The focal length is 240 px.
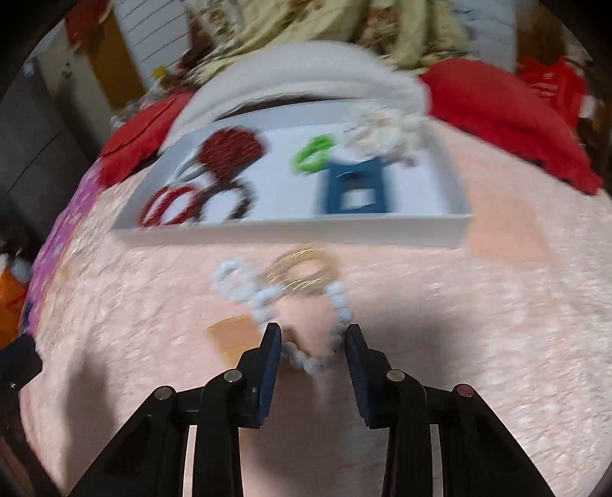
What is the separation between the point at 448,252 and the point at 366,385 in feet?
0.380

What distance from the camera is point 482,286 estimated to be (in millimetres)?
125

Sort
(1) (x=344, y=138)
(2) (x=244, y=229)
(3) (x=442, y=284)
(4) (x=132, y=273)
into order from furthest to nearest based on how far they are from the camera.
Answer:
(1) (x=344, y=138) → (4) (x=132, y=273) → (2) (x=244, y=229) → (3) (x=442, y=284)

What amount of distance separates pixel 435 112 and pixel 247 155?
26.4 centimetres

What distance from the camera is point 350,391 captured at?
0.112 meters

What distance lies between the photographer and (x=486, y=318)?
114 millimetres

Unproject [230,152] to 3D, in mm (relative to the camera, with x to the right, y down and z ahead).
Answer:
(-83, -127, 220)

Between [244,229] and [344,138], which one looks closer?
[244,229]

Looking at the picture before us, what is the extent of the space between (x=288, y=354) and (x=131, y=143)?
18.72 inches

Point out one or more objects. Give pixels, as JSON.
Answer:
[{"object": "white bead bracelet", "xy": [279, 306]}, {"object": "gold ring-shaped band", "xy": [304, 273]}]

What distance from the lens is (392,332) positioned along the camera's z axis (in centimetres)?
12.5

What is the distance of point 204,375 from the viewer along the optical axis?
12.9 cm

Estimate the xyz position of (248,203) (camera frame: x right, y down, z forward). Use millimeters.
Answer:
(-54, -61, 199)

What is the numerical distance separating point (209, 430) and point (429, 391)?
7.3cm

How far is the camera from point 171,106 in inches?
12.90

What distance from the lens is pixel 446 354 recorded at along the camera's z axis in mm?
111

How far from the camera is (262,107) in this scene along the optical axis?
0.260 m

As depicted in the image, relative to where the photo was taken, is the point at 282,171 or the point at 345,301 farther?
the point at 282,171
